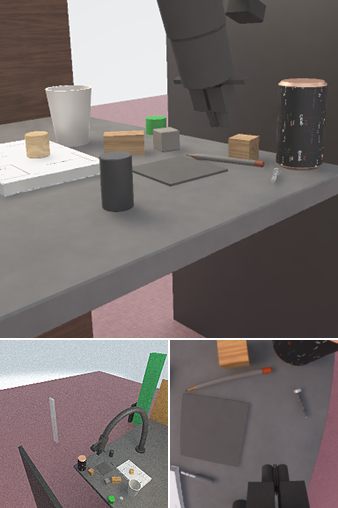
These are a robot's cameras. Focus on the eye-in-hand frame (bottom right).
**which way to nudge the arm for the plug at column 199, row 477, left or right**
left

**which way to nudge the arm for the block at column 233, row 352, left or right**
left

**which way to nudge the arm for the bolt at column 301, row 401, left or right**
right

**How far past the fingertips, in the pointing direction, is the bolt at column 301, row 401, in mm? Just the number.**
91

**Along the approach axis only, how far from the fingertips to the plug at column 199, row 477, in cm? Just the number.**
4.1

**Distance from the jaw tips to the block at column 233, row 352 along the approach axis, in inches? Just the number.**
3.2

